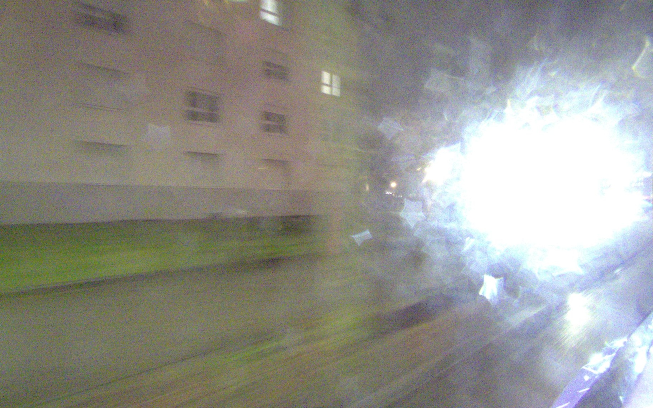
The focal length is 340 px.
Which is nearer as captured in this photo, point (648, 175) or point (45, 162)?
point (45, 162)

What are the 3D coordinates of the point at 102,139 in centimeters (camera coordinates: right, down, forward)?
(-808, -216, 1245)

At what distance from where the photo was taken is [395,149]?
181 ft

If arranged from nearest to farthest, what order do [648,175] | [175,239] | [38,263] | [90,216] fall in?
1. [38,263]
2. [175,239]
3. [90,216]
4. [648,175]

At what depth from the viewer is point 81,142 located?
1211 cm

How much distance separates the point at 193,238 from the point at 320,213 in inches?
431

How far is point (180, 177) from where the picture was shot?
14269 millimetres

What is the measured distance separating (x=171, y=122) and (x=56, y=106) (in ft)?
12.3

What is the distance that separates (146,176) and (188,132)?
247 centimetres

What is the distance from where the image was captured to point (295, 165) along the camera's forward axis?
18168 millimetres

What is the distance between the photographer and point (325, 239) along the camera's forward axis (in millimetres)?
9230

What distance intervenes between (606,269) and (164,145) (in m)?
14.7

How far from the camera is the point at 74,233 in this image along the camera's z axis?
871cm

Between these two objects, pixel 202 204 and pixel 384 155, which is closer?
pixel 202 204

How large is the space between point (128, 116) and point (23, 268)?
30.2ft

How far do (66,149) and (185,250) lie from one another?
8074mm

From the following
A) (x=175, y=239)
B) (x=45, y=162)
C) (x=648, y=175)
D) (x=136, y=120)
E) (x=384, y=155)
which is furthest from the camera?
(x=384, y=155)

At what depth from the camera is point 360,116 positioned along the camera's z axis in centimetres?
316

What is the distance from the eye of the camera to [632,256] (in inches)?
367

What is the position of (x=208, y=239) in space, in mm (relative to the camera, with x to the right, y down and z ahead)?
(-2933, 976, 8704)

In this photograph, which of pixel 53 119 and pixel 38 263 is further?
pixel 53 119

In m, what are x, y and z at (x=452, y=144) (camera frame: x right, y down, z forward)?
(25.15, -10.31, 65.13)

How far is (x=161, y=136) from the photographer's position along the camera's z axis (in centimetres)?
1378
